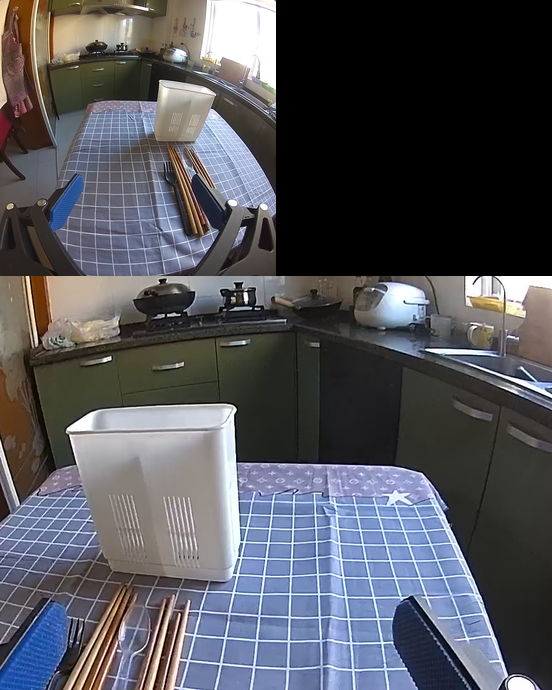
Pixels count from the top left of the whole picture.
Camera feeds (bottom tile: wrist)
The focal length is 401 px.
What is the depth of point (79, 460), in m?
0.335
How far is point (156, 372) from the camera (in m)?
1.786
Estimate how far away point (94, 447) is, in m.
0.324
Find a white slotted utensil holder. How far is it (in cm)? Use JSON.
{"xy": [163, 493], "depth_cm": 33.5}
